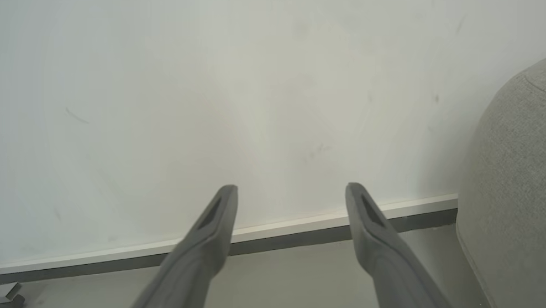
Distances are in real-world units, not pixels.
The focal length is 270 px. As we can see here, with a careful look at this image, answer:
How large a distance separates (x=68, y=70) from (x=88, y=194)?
23.2 centimetres

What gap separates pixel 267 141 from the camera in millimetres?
425

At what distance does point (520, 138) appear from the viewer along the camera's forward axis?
19.8cm

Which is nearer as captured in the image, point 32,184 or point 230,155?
point 230,155

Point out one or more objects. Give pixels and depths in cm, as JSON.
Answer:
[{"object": "wall", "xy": [224, 75], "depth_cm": 38.9}]

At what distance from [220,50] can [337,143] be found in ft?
0.67

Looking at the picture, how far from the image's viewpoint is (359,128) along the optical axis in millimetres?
392

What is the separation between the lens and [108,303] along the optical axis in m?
0.57

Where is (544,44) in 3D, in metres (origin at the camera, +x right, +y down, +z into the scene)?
(0.328, -0.135, 0.303)

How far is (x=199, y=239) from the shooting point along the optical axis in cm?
8.6

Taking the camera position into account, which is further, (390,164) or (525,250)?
(390,164)

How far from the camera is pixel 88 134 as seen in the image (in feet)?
1.54

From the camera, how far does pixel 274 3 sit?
339mm

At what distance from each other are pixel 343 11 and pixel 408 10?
2.95 inches

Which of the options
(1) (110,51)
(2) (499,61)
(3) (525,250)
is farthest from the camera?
(1) (110,51)

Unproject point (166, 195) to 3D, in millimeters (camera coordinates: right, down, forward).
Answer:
(-193, 77, 510)

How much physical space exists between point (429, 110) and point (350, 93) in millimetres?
113

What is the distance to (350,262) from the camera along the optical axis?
455 mm
